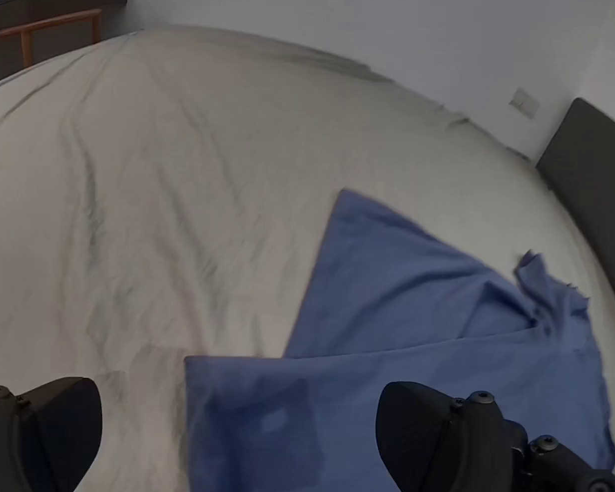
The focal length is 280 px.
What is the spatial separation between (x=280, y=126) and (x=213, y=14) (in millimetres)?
1055

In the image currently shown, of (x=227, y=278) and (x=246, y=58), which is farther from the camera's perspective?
(x=246, y=58)

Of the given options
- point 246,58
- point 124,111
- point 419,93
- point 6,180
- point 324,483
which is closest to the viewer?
point 324,483

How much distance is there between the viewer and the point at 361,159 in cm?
43.6

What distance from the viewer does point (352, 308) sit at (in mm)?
241

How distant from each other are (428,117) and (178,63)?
769 mm

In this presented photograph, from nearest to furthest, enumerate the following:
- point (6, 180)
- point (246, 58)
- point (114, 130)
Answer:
point (6, 180), point (114, 130), point (246, 58)

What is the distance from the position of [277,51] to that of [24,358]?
3.530 ft

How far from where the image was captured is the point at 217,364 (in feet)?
0.563

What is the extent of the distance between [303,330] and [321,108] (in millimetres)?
483

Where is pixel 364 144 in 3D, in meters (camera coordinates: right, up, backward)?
(0.105, 0.176, -0.481)

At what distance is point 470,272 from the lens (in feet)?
1.108

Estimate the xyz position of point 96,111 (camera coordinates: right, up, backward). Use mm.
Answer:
(-313, 215, -319)

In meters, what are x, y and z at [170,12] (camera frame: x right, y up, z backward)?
(-0.565, 1.115, -0.923)

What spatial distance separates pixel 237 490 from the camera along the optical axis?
0.408ft

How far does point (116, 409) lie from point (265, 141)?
36.0 centimetres

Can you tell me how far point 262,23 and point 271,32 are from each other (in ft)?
0.189

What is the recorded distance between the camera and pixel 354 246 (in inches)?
11.49

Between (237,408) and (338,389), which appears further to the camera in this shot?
(338,389)

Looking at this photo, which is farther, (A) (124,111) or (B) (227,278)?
(A) (124,111)

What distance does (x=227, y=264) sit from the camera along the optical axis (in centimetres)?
22.8

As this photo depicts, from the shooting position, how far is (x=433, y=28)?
926 millimetres

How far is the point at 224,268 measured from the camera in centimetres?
22.4
